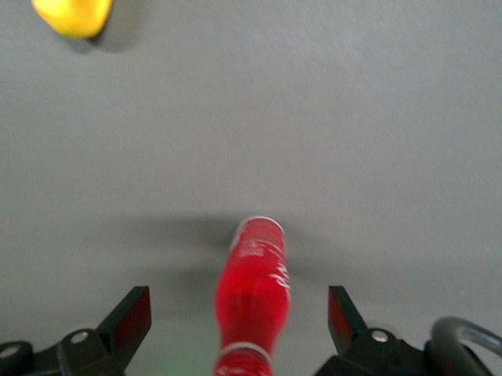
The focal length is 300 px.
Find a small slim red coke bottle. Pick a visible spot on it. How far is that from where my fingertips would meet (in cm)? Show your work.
Where the fingertips would meet: at (235, 292), depth ≈ 15.5 cm
Small slim red coke bottle: at (253, 298), depth ≈ 16.5 cm
Ahead = object depth - fingertip depth = 16.5 - 15.5 = 1.0 cm
Right of the fingertips ≈ 0.9 cm
Down from the fingertips ≈ 0.7 cm
Distance = √(ahead² + right² + down²) = √(1.0² + 0.9² + 0.7²) = 1.5 cm
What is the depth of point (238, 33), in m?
0.272
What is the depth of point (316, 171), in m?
0.298
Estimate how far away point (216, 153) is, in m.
0.296
